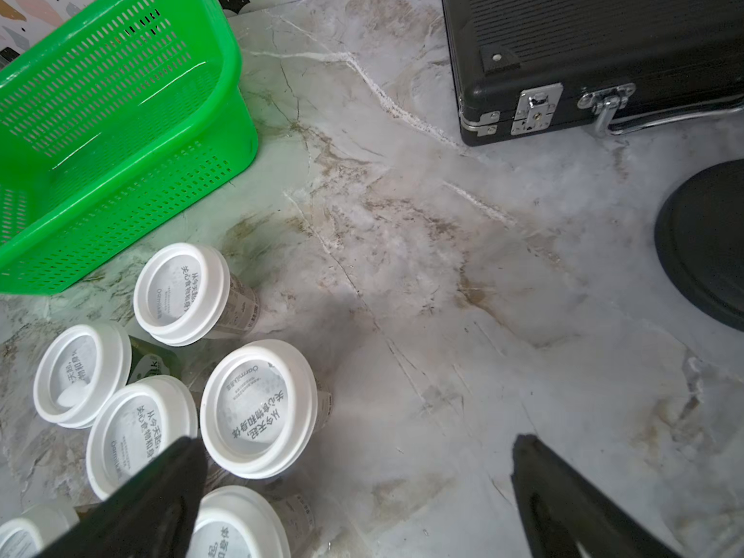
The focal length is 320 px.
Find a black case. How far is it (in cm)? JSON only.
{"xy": [623, 56], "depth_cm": 21.1}
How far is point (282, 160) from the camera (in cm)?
34.7
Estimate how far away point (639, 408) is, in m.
0.20
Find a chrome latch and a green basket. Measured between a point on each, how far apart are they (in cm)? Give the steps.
Chrome latch: at (536, 106), depth ≈ 23.4 cm
Green basket: at (107, 130), depth ≈ 43.8 cm
Difference across the image ≈ 47.4 cm
Depth difference = 43.8 - 23.4 = 20.4 cm
Distance = √(difference across the image² + depth difference²) = √(47.4² + 20.4²) = 51.6 cm
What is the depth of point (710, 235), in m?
0.20
